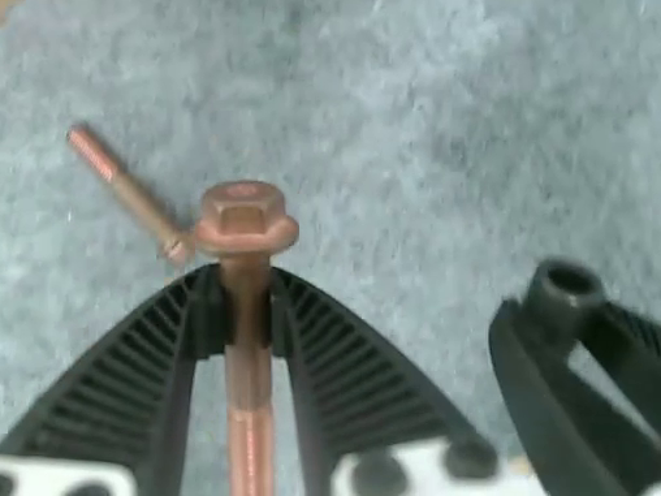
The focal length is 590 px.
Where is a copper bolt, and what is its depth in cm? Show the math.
Position in the image: (176, 245)
Opposite edges: (71, 127), (188, 260)
Apparent span = sqrt((188 - 71)**2 + (260 - 127)**2) = 177 px
Actual span ~ 7.6 cm
Depth = focal length * actual span / apparent span = 590 * 7.6 / 177 = 25.3 cm
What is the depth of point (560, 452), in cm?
13.7
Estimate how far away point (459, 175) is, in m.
0.276
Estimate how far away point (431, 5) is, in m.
0.273
